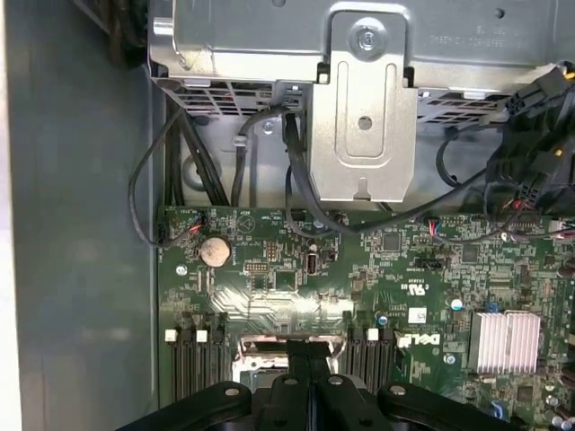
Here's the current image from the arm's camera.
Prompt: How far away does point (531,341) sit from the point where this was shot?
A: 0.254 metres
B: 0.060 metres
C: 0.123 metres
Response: A

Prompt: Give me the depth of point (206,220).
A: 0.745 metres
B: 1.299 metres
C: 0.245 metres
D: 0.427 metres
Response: C

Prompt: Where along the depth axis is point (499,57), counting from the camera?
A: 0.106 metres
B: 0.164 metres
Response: B

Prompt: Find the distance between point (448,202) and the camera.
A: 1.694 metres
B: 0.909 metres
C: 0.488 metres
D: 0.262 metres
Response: D

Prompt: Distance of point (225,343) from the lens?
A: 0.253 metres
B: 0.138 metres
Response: A

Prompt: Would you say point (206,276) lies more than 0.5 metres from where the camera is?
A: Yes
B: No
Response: B

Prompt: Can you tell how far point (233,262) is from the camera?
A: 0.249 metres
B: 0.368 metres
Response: A

